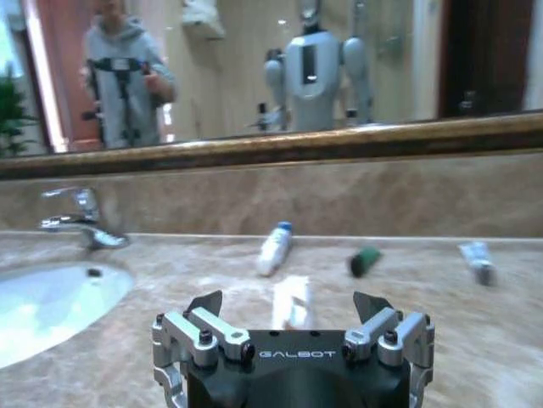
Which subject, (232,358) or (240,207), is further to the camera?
(240,207)

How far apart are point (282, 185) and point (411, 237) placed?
287 mm

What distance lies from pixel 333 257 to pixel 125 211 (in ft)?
1.90

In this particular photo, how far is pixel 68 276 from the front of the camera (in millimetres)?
588

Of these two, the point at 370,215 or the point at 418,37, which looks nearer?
the point at 370,215

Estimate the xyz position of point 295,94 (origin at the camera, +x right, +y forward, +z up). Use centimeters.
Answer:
(11.1, 141.1, 44.4)

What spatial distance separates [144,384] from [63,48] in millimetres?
2632

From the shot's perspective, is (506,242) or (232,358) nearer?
(232,358)

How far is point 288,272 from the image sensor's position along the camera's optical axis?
1.671 ft

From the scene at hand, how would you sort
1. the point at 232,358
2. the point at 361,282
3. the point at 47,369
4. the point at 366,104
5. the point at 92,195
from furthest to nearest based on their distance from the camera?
the point at 366,104 > the point at 92,195 > the point at 361,282 > the point at 47,369 > the point at 232,358

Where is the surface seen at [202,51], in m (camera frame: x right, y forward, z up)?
(-0.723, 2.784, 1.207)

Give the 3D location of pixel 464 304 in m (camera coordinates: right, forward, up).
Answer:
(0.265, 0.383, -0.098)

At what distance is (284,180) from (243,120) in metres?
2.71

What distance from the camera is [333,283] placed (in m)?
0.46

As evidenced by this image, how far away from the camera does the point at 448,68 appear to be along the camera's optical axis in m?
1.48

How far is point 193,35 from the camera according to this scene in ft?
8.52

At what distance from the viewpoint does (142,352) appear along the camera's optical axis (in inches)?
14.25

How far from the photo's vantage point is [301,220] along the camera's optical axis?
63.8 cm

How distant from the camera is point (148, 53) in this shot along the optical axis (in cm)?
166.1

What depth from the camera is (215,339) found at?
4.98 inches

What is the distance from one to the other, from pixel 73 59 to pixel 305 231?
244.0cm

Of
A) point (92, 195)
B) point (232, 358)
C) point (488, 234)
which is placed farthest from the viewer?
point (92, 195)

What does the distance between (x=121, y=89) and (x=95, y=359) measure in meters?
1.56
